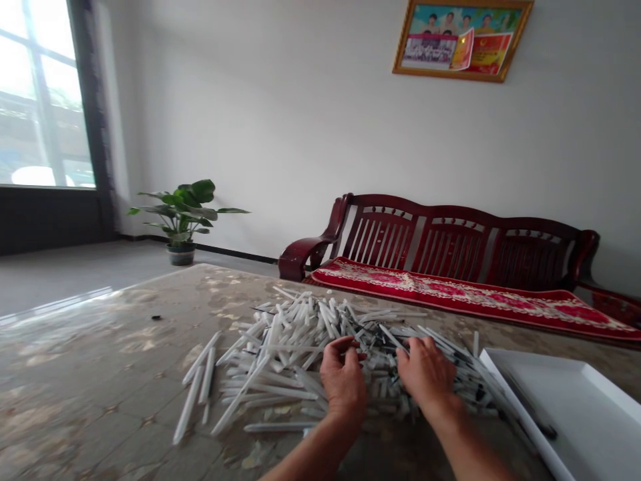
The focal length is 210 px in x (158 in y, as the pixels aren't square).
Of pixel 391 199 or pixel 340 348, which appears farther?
pixel 391 199

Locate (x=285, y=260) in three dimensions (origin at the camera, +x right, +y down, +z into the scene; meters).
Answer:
(-0.146, 0.119, 1.057)

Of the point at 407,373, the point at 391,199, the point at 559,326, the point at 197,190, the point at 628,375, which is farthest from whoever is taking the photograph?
the point at 197,190

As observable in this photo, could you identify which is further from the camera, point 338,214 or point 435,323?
point 338,214

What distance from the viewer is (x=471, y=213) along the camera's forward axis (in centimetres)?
123.6

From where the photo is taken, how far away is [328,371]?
32.3cm

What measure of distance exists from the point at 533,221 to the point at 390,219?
0.991 metres

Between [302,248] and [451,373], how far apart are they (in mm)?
881

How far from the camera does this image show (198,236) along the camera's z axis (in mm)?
1895

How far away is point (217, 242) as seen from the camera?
1.941m

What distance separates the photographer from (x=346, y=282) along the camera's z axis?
1024 mm

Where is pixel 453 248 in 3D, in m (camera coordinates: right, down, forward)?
(0.915, 0.078, 1.278)

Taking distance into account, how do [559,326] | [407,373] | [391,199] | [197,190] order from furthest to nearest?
1. [197,190]
2. [391,199]
3. [559,326]
4. [407,373]

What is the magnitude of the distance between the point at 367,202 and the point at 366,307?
106.0 centimetres

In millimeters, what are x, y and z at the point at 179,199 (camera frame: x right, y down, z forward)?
(-913, -372, 1713)

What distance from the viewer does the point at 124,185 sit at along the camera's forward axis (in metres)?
2.313

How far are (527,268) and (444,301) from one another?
0.863 metres

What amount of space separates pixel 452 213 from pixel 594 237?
0.898m

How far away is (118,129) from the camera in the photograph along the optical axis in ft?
6.700

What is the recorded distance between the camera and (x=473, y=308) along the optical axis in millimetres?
833

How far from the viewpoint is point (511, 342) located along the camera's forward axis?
0.471 m

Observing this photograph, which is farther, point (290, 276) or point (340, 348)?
point (290, 276)

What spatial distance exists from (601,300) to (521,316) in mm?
626
